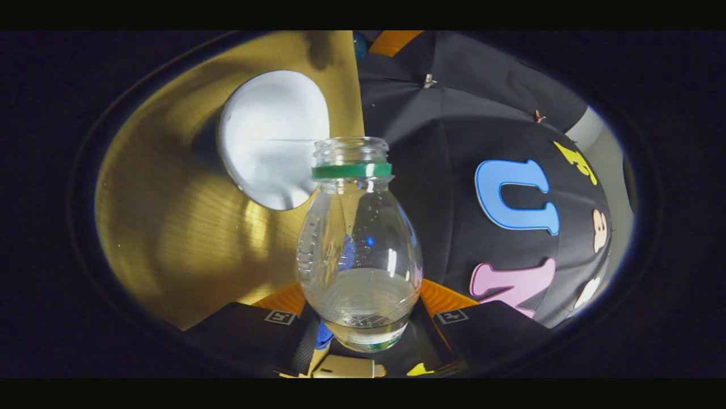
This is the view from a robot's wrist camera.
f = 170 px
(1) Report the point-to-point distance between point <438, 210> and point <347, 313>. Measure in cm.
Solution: 42.3 centimetres
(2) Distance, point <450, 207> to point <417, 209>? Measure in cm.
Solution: 9.7 centimetres
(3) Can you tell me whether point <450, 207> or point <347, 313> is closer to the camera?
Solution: point <347, 313>
